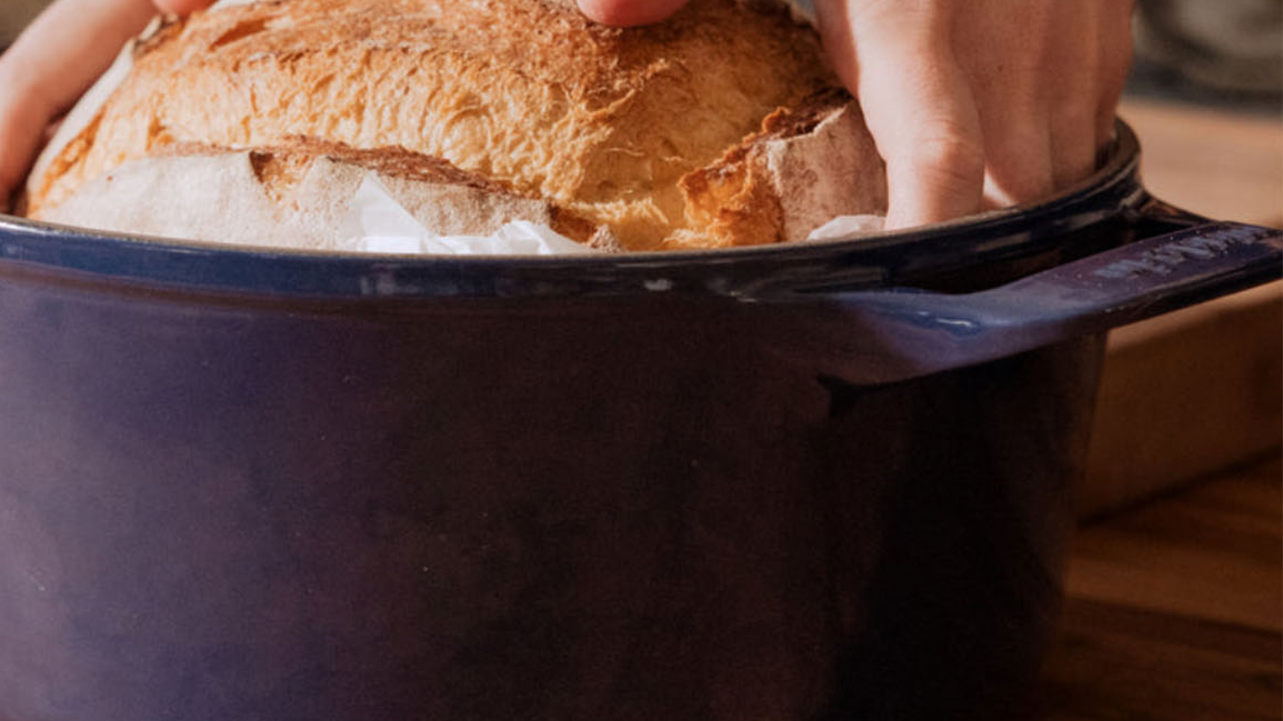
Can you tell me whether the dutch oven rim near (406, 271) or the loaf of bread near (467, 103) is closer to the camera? the dutch oven rim
